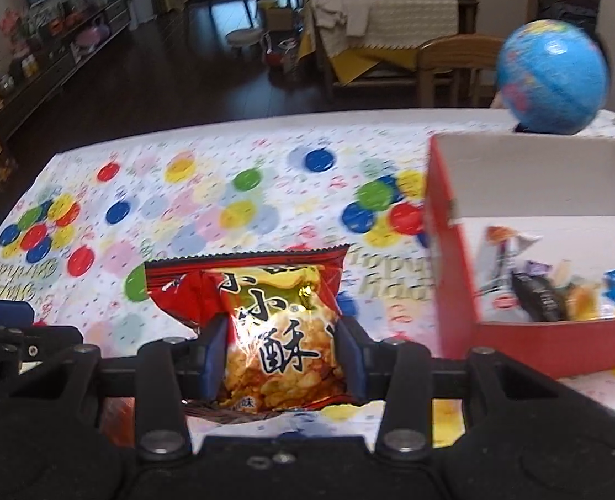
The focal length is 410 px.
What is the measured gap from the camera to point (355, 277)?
0.403m

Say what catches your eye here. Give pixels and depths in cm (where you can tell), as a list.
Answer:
- blue globe (554, 78): 33.9 cm
- wooden chair (455, 69)

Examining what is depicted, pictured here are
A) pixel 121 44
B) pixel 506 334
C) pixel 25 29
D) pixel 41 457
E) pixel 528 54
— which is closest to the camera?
pixel 41 457

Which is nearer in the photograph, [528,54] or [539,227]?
[528,54]

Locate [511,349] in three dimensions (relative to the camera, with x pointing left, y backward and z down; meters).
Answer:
(-0.142, -0.256, 0.070)

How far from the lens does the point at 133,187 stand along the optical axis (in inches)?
21.22

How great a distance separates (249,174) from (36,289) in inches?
12.40

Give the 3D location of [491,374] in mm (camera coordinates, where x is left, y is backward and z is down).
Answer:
(-40, -81, 28)

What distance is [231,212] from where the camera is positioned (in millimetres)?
484

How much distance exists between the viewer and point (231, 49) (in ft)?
9.434

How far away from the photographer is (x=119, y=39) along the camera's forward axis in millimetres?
3517

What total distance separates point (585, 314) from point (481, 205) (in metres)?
0.175

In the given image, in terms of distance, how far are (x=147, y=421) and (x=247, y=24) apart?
12.253 ft

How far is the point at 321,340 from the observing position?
138 millimetres

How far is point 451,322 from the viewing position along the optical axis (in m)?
0.305

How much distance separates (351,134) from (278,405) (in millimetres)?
502

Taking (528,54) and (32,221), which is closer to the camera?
(528,54)

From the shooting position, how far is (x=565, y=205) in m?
0.415
